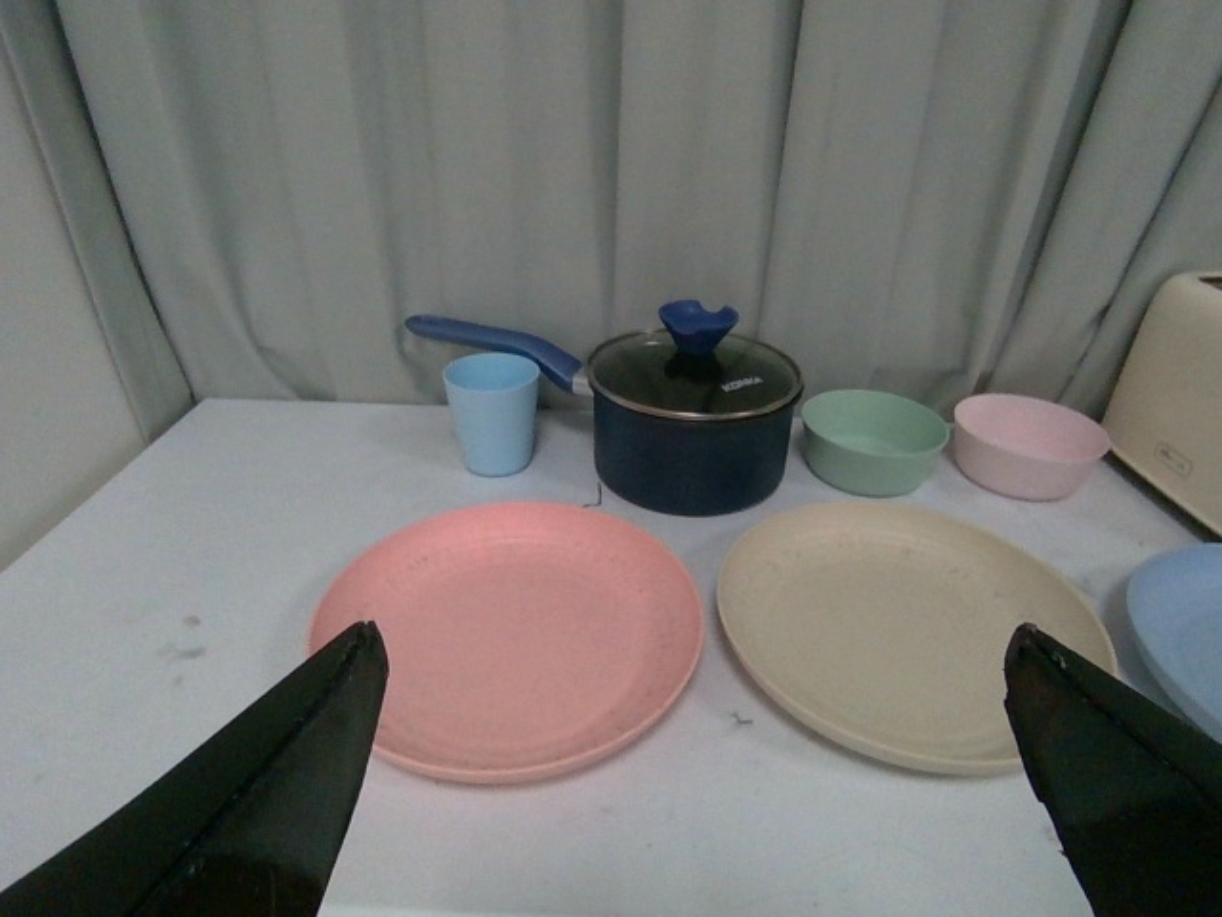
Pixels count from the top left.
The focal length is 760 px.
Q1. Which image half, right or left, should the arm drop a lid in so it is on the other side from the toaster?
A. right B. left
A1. B

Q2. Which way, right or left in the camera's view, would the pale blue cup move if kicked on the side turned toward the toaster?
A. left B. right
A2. A

